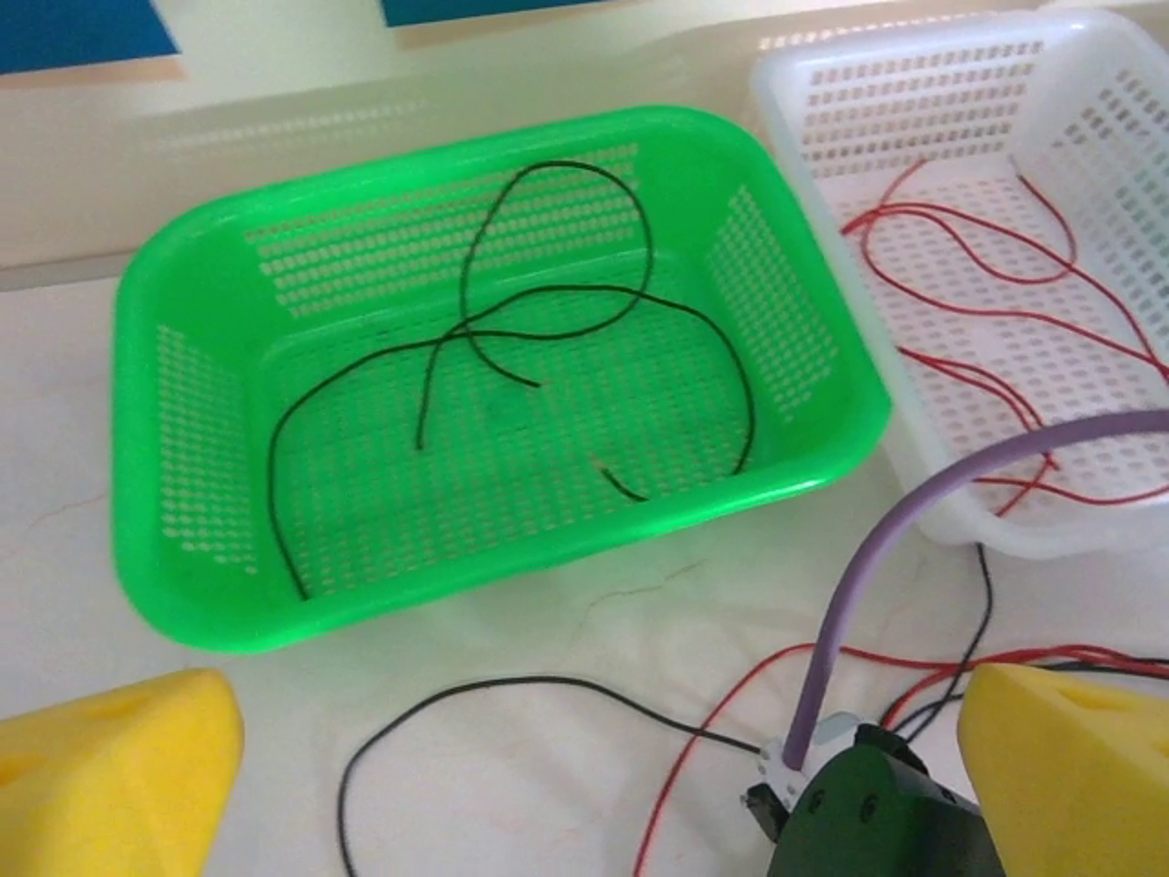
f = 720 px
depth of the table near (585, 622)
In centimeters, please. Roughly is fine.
39 cm.
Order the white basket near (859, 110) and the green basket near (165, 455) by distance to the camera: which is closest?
The green basket.
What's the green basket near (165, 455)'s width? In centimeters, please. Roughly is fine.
37 cm.
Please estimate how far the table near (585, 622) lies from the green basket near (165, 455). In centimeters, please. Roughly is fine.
23 cm.
